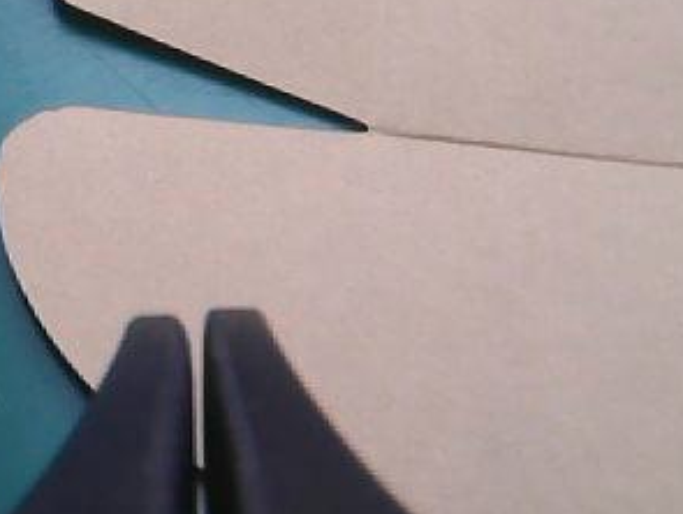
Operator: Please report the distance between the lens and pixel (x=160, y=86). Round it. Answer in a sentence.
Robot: The distance between the lens and pixel (x=160, y=86) is 30 centimeters.
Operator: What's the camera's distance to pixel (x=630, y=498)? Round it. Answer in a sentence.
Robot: The estimated depth of pixel (x=630, y=498) from the camera is 26 centimeters.
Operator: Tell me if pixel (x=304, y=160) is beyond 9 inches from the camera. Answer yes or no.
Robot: Yes.
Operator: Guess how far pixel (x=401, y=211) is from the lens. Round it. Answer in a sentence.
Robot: From the viewpoint of this photo, pixel (x=401, y=211) is 29 centimeters away.
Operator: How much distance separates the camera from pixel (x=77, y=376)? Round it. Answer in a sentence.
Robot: Relative to the camera, pixel (x=77, y=376) sits at a depth of 27 centimeters.
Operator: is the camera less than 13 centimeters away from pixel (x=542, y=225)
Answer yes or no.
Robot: No.
